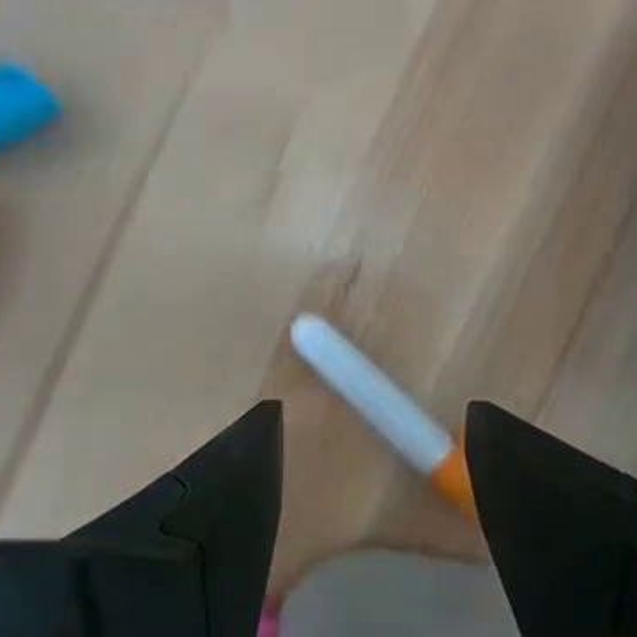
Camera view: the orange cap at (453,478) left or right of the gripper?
right
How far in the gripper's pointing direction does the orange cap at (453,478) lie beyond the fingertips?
2.8 centimetres
